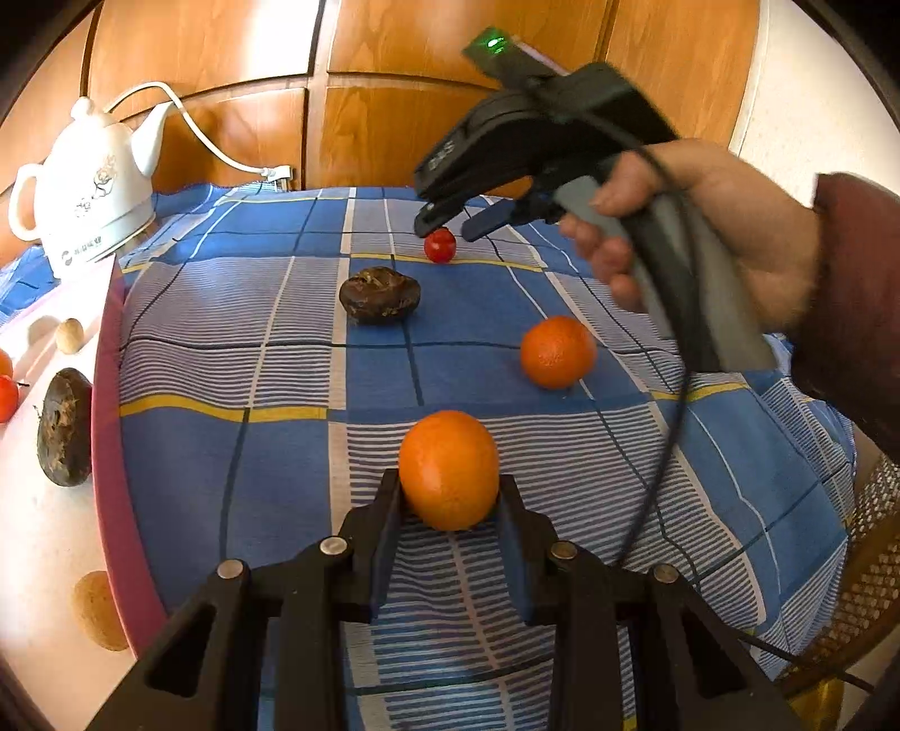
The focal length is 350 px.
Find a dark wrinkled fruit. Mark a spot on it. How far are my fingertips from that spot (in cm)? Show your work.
Where the fingertips would meet: at (446, 482), depth ≈ 13.1 cm
Dark wrinkled fruit: at (379, 295), depth ≈ 17.8 cm
Ahead = object depth − fingertip depth = 17.8 − 13.1 = 4.7 cm
Right of the fingertips ≈ -3.6 cm
Down from the fingertips ≈ -8.7 cm
Total distance = √(ahead² + right² + down²) = √(4.7² + (-3.6)² + (-8.7)²) = 10.5 cm
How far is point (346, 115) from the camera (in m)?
0.329
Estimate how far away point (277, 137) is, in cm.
32.2
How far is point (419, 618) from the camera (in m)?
0.089
